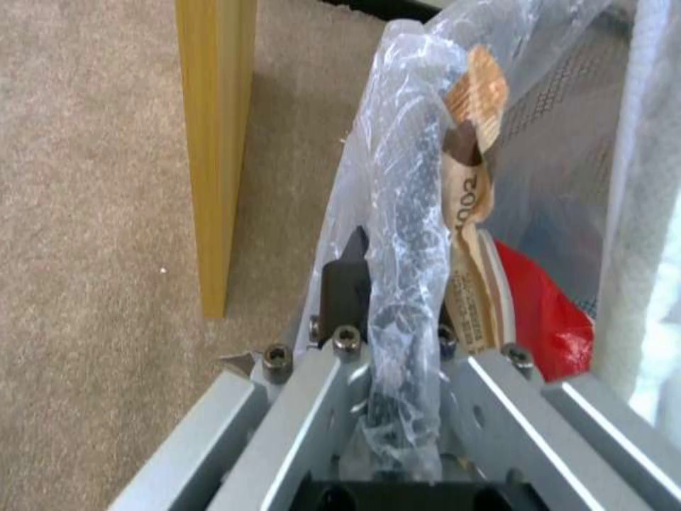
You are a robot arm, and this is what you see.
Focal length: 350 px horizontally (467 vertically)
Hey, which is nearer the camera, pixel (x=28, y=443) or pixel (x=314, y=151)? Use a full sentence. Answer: Measured from the camera, the closer of pixel (x=28, y=443) and pixel (x=314, y=151) is pixel (x=28, y=443).
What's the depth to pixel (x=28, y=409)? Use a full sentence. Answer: Judging by eye, pixel (x=28, y=409) is 0.329 meters from the camera.
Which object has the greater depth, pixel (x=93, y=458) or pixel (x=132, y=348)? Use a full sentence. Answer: Of pixel (x=93, y=458) and pixel (x=132, y=348), the one sitting further away is pixel (x=132, y=348).
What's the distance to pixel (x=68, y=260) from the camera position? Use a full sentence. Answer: The depth of pixel (x=68, y=260) is 0.399 meters.
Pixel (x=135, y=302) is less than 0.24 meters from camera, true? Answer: no
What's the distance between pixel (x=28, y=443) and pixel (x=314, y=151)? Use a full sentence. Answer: Taking depth into account, pixel (x=28, y=443) and pixel (x=314, y=151) are 0.447 meters apart.
